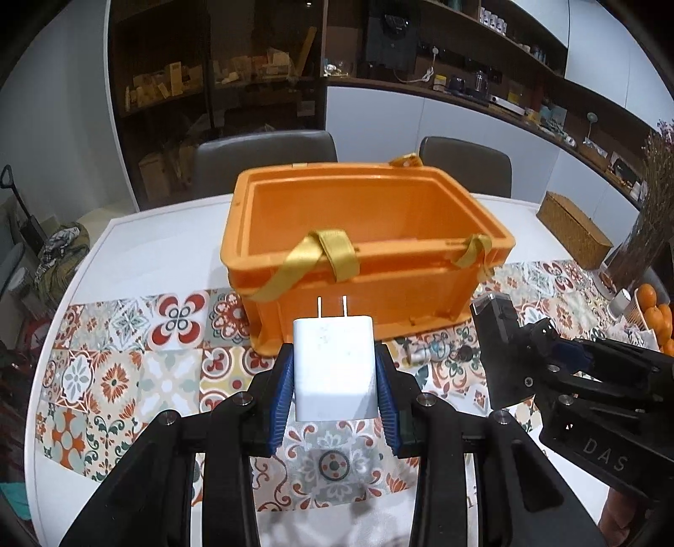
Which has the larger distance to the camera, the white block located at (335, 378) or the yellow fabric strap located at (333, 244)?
the yellow fabric strap

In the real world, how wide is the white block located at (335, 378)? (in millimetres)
34 millimetres

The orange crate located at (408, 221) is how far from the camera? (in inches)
15.6 inches

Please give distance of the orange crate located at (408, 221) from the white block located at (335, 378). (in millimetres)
348 millimetres

